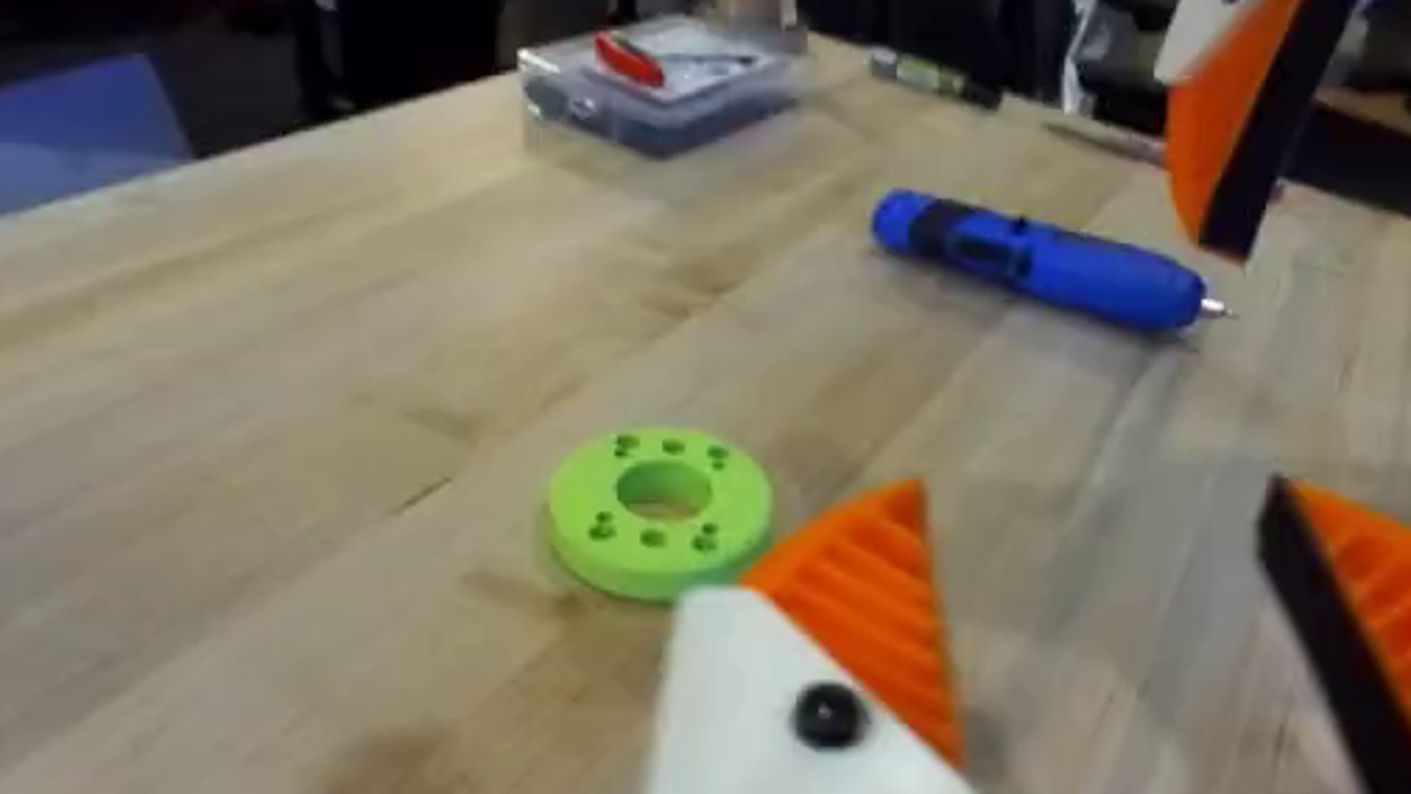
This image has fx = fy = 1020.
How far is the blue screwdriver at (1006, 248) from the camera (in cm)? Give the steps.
True span ≈ 22.9 cm
Edges: (875, 207), (1219, 315)
Span in the image = √((1219 − 875)² + (315 − 207)²) = 361 px
Depth = focal length × true span ÷ span in the image = 1020 × 22.9 ÷ 361 = 64.7 cm
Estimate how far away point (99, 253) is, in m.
0.509
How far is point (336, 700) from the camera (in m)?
0.327
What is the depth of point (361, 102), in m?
2.580
